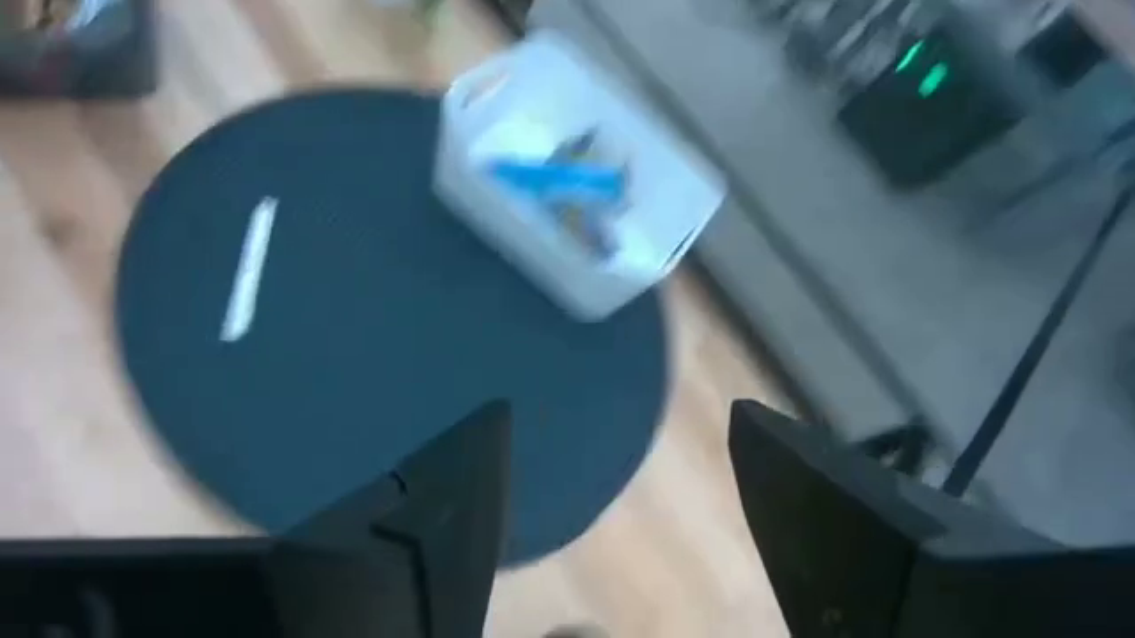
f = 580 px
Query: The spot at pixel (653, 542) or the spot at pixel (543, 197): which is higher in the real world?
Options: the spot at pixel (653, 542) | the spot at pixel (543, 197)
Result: the spot at pixel (543, 197)
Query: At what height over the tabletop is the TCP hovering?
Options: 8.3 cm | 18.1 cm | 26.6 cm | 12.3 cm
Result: 26.6 cm
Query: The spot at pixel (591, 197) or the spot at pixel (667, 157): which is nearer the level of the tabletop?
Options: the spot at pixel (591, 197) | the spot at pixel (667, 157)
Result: the spot at pixel (591, 197)
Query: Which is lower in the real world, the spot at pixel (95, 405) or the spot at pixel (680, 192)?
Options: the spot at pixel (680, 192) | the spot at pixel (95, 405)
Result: the spot at pixel (95, 405)
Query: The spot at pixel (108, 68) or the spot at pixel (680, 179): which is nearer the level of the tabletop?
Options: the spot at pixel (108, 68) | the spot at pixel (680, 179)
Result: the spot at pixel (108, 68)
